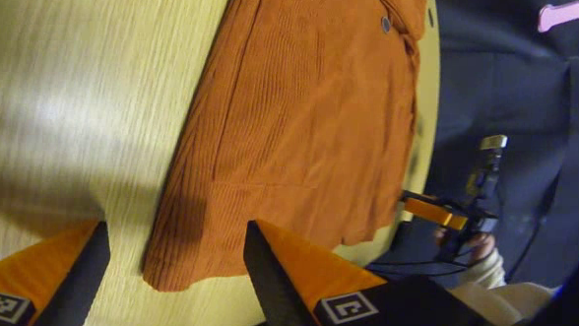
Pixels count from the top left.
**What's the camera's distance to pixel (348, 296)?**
8.6cm

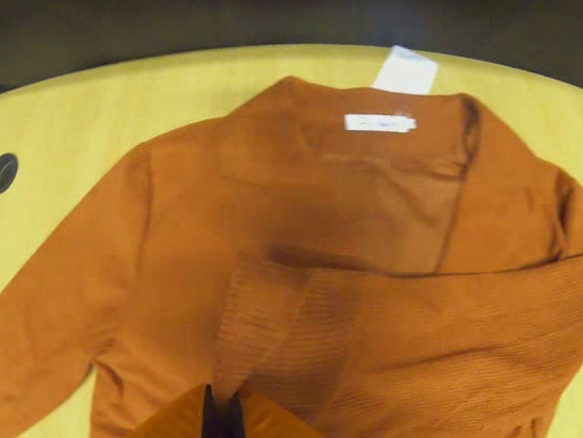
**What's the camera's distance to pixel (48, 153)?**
29.5cm

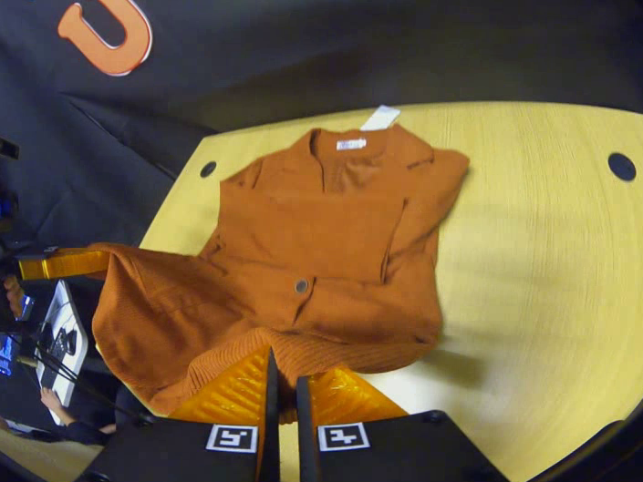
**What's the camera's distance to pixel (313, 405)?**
9.2cm

